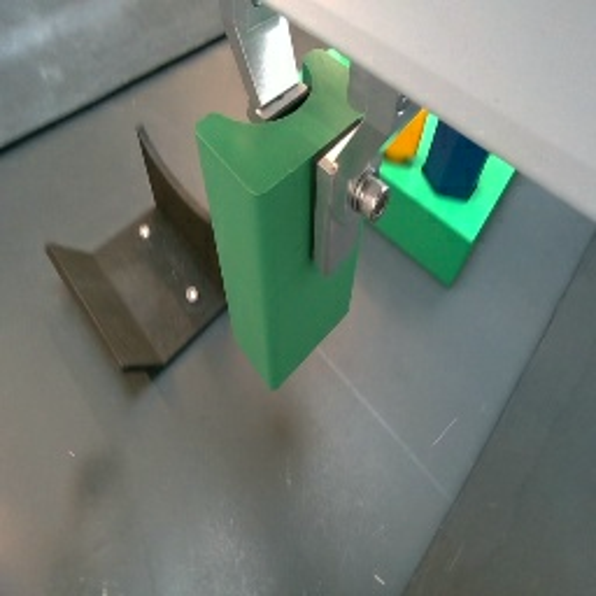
Query: Can you tell if the spot at pixel (471, 84) is closer to the camera than the spot at pixel (573, 490)?
Result: yes
Query: Quick one: depth of the spot at pixel (157, 566)? A rough figure will do.
Result: 23 cm
Query: Pick the nearer of the spot at pixel (164, 531) and the spot at pixel (89, 112).
Result: the spot at pixel (164, 531)
Query: What distance is the spot at pixel (50, 115) from the camera at? A rough figure will do.
Result: 42 cm
Query: Estimate how far the spot at pixel (164, 531) lies from the spot at pixel (89, 112) in the physical scene. A rough figure will do.
Result: 38 cm
Query: What is the depth value of the spot at pixel (452, 89)? A rough figure will do.
Result: 7 cm
Query: Kindly provide the distance between the spot at pixel (50, 115) and the spot at pixel (573, 490). A rough figure will do.
Result: 55 cm
Query: Not the pixel distance, the real one: how far is the spot at pixel (157, 566) from the spot at pixel (452, 89)? A rough figure will do.
Result: 26 cm
